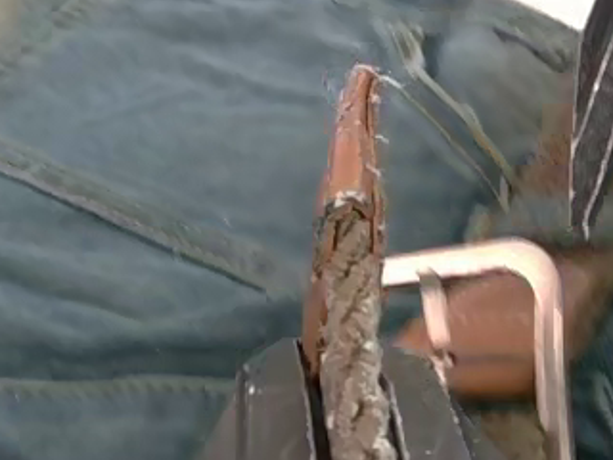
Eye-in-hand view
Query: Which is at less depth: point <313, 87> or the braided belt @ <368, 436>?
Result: braided belt @ <368, 436>
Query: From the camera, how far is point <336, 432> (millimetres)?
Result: 67
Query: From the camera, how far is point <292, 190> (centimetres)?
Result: 24.6
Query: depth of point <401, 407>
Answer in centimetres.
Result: 7.1
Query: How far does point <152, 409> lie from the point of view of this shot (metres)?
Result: 0.180
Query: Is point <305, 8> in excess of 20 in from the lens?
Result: no
